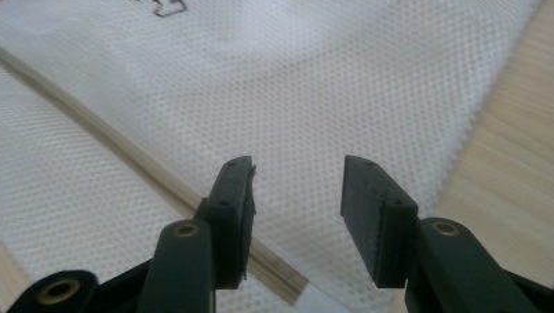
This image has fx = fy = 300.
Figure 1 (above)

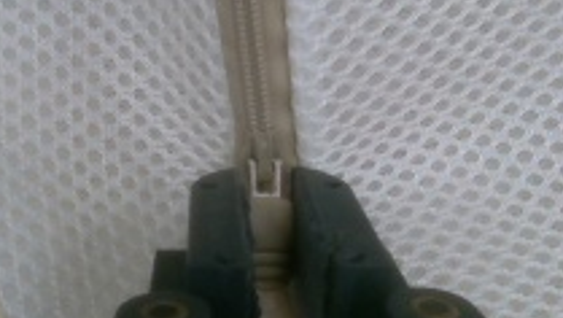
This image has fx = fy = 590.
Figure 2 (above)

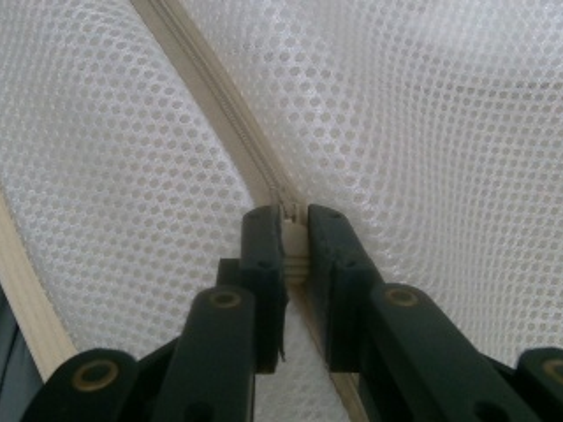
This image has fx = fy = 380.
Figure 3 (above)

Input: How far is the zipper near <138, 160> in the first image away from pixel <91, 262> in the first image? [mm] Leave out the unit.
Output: 62
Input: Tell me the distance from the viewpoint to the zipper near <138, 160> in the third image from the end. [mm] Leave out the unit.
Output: 184
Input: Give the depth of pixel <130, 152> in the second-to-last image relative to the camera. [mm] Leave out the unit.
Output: 122
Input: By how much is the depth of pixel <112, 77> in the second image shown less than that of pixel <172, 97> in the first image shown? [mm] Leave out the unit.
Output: 75
